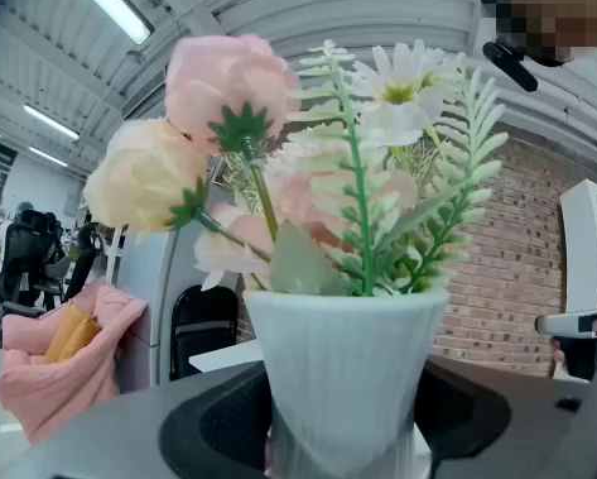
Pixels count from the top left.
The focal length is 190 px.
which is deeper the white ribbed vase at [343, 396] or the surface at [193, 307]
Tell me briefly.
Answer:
Farther: the surface at [193, 307]
